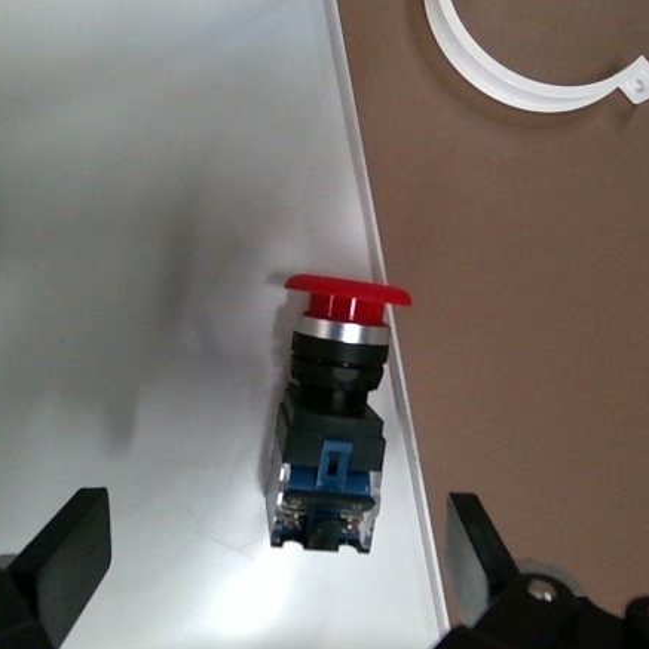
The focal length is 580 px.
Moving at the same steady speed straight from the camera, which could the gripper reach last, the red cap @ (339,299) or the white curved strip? the white curved strip
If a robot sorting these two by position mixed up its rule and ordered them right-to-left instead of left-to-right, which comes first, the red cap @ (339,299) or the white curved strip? the white curved strip
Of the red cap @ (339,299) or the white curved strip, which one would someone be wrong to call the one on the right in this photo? the red cap
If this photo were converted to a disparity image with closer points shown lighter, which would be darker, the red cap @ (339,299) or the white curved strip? the white curved strip
